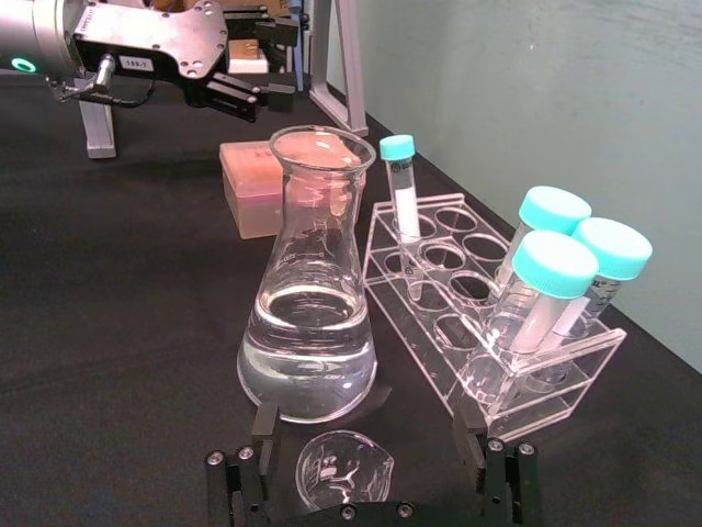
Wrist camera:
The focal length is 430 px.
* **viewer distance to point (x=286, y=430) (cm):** 24
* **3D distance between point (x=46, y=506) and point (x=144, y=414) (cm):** 6
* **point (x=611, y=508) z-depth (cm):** 23
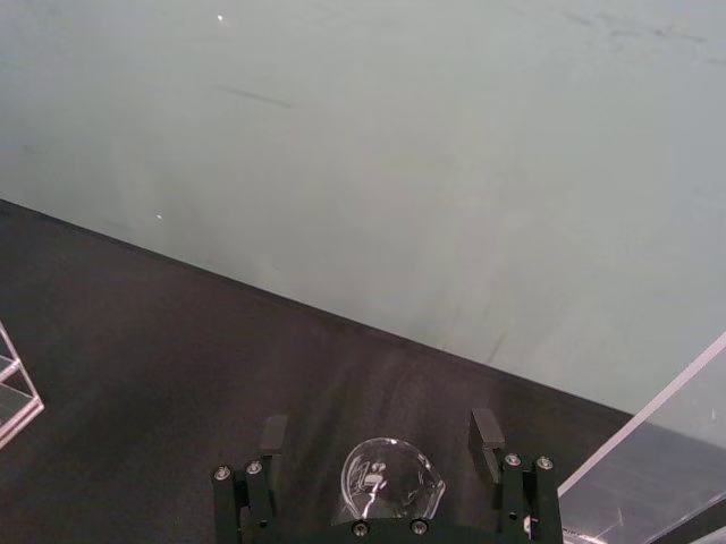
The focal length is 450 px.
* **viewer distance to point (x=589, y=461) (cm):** 18
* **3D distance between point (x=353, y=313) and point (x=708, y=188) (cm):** 56
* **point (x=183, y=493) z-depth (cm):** 20
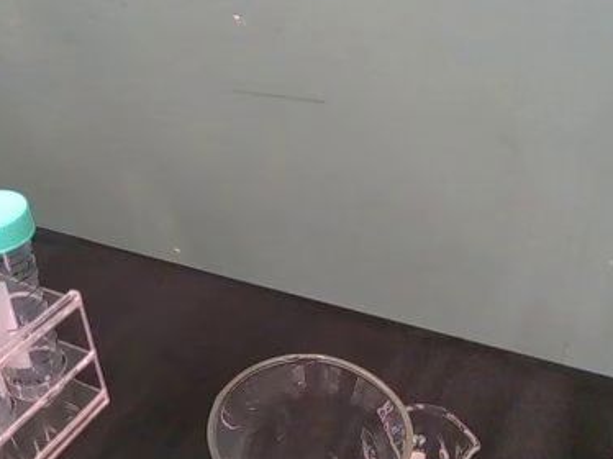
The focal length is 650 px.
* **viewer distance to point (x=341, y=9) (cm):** 69
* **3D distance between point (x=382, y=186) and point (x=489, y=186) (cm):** 12
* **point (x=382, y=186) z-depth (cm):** 79
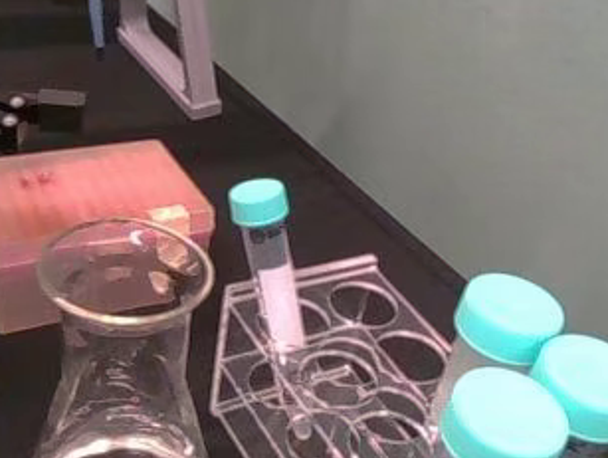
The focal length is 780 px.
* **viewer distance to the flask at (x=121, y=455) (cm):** 22
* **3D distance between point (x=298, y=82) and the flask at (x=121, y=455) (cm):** 108
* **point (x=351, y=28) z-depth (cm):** 112
